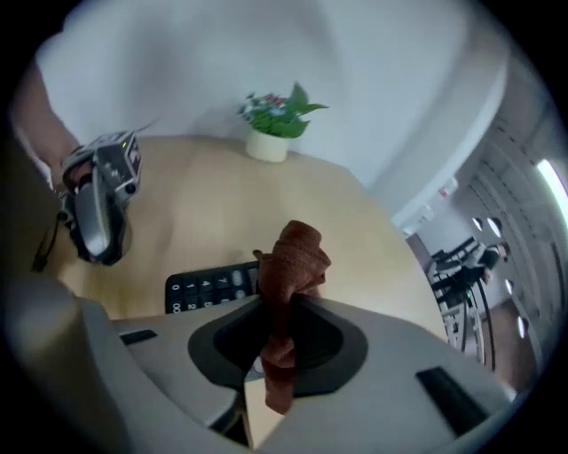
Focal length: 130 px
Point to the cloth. (293, 258)
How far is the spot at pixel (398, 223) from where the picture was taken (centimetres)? 114.5 cm
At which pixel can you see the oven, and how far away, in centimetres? I can't see the oven here.
